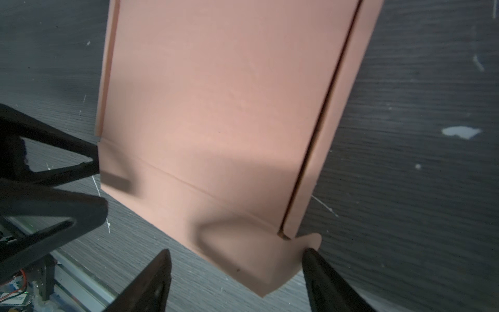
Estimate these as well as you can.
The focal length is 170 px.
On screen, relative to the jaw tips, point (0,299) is lower.
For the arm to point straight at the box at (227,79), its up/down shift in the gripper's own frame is 8 cm up.
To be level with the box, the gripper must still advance 3 cm.
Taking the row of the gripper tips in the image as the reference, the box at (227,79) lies above it.
